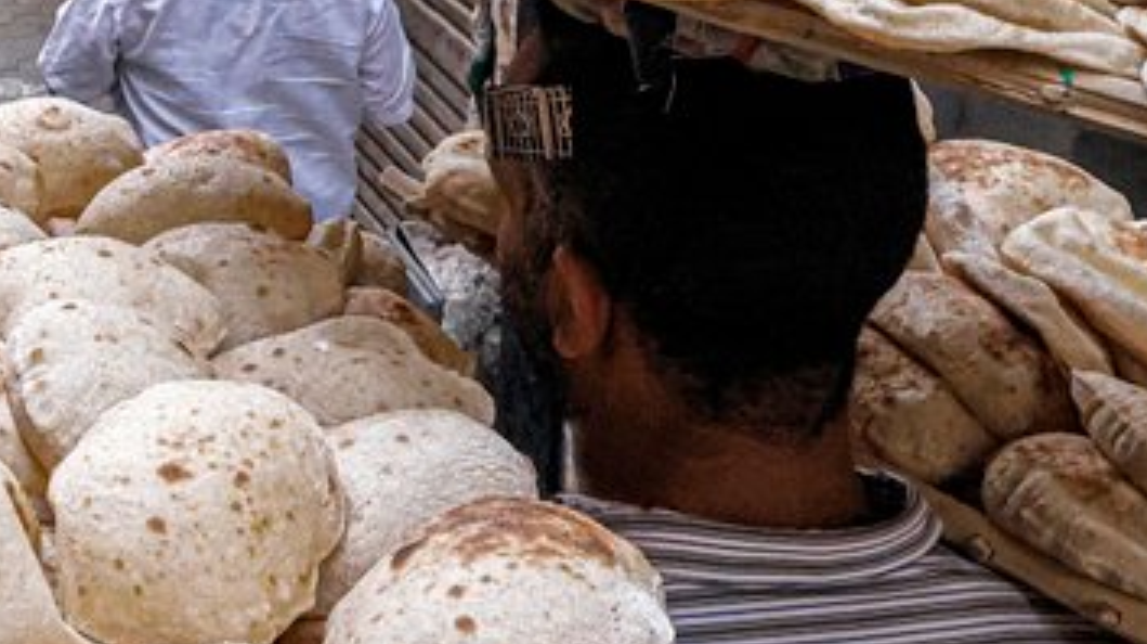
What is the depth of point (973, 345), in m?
2.16
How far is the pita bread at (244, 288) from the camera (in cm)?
221.3
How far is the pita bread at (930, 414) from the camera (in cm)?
212.1
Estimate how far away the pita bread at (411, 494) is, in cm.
176.2
